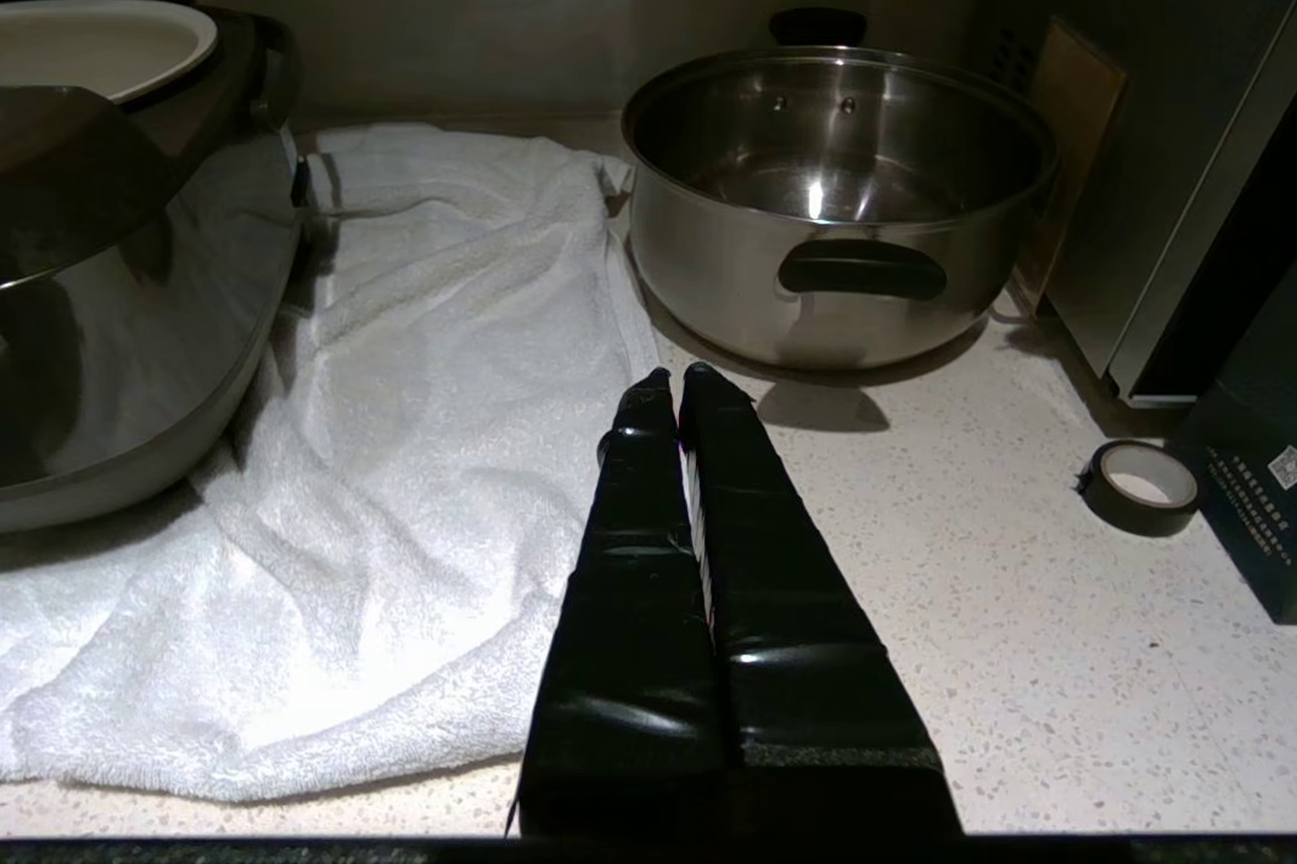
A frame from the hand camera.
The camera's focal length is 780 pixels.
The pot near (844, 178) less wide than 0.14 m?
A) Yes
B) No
B
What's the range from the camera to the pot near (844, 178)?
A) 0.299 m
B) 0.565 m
B
